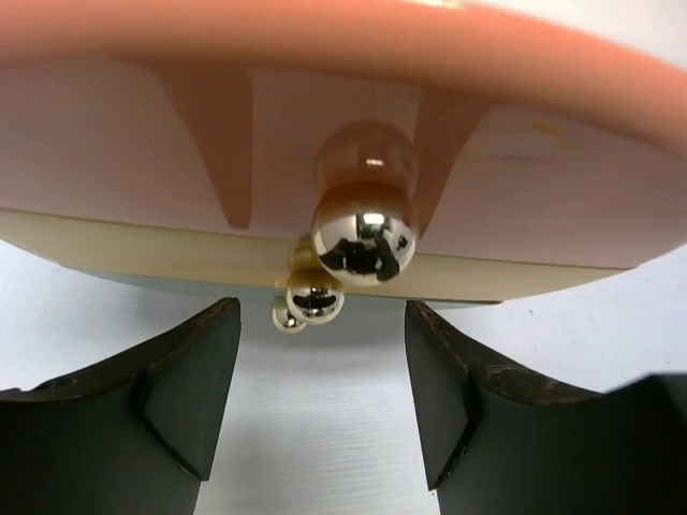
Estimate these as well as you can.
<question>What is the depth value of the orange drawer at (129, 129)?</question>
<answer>2.8 in.</answer>
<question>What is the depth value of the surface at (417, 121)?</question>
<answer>2.6 in.</answer>
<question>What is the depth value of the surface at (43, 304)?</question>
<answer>10.4 in.</answer>
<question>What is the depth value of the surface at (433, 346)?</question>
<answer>4.0 in.</answer>
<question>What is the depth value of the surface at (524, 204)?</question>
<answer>3.7 in.</answer>
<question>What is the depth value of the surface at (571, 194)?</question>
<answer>3.5 in.</answer>
